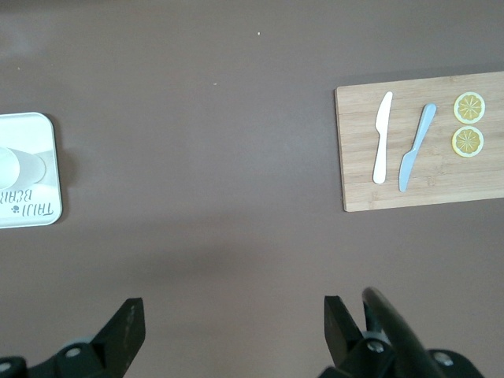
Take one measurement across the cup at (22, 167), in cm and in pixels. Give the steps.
True span ~ 6.5 cm
Endpoints: (22, 151), (22, 187)
Span in the image = 187 - 151 = 36 px
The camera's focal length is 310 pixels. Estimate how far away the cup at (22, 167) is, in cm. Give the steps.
Distance from the camera = focal length * true span / span in the image = 310 * 6.5 / 36 = 56.0 cm
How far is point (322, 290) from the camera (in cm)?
60.4
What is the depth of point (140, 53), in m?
0.58
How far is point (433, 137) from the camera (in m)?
0.57
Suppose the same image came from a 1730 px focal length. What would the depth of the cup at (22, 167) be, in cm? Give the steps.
Distance from the camera = focal length * true span / span in the image = 1730 * 6.5 / 36 = 312.4 cm
